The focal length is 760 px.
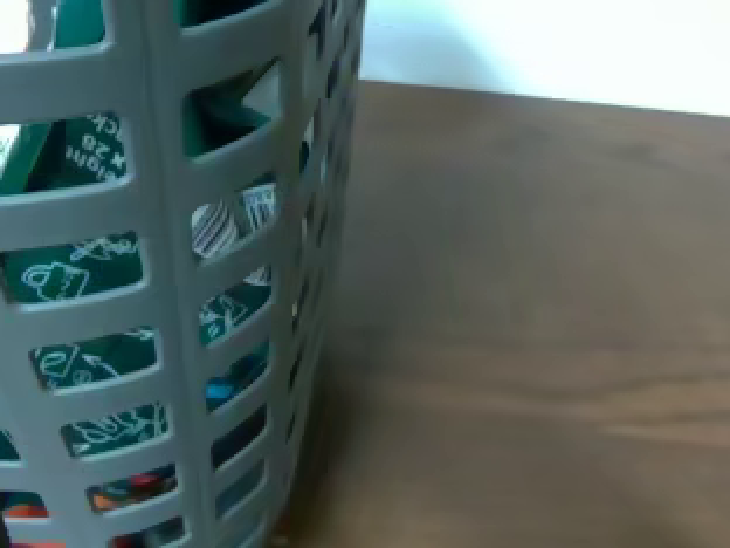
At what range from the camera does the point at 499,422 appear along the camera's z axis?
32.6 centimetres

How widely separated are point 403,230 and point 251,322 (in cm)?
28.3

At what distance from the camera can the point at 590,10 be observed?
0.561 m

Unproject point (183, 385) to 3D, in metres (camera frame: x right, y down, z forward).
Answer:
(-0.038, 0.024, 0.165)

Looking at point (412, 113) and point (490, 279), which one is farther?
point (412, 113)

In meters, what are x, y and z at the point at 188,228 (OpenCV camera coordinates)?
(-0.031, -0.008, 0.138)

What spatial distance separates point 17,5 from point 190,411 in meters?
0.181

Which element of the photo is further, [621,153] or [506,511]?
[621,153]

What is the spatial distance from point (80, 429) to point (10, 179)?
0.055 metres

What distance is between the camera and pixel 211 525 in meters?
0.208

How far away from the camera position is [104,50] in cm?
11.1

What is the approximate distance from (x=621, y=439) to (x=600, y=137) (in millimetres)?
294

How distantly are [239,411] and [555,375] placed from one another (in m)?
0.203

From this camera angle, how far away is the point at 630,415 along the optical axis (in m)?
0.328

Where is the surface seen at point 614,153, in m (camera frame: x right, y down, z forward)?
(0.178, -0.085, 0.527)

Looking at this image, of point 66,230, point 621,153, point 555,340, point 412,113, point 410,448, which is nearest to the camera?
point 66,230

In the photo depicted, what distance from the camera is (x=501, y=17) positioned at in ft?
1.896

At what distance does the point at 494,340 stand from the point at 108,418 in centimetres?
23.3

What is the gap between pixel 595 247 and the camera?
43.5 centimetres

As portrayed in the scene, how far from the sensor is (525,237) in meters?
0.442

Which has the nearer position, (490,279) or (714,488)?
(714,488)

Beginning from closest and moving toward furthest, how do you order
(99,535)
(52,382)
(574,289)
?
(99,535) → (52,382) → (574,289)

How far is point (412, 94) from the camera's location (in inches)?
23.86
